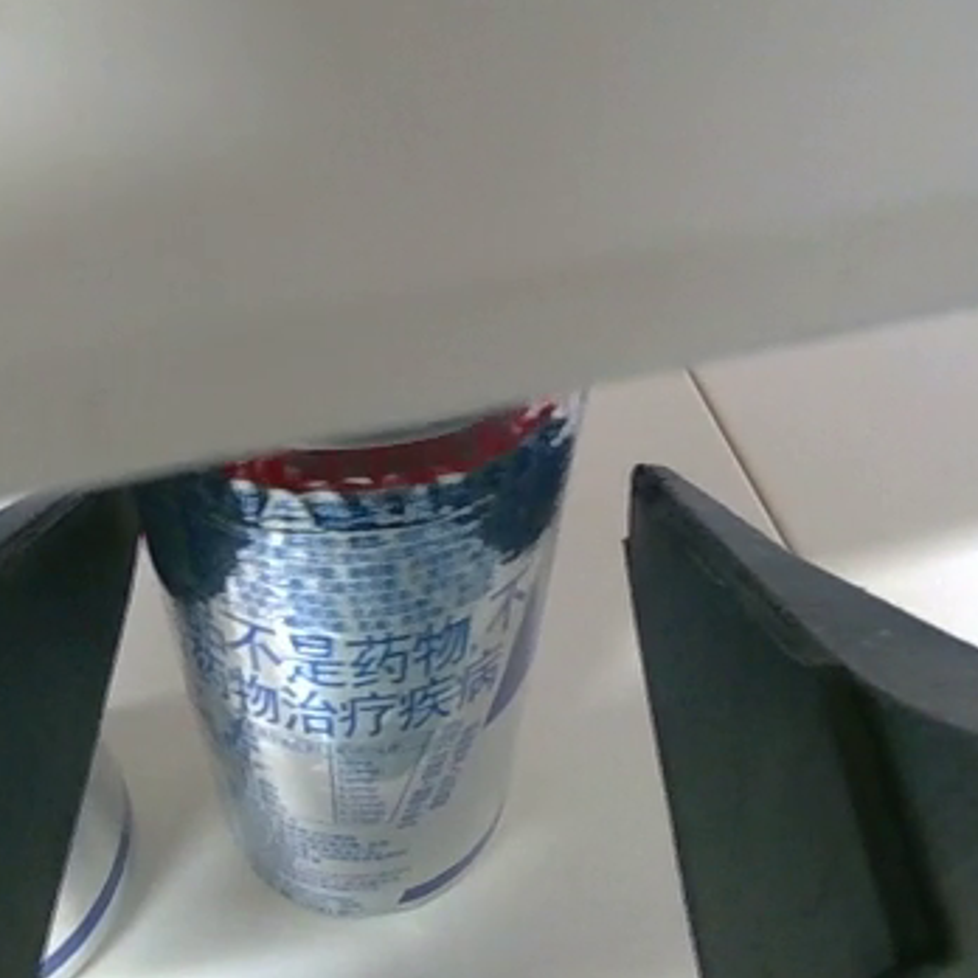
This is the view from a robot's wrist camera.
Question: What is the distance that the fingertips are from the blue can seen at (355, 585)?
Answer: roughly 4 centimetres

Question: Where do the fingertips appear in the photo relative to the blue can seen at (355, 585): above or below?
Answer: above

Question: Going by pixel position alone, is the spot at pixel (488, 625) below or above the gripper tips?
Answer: below

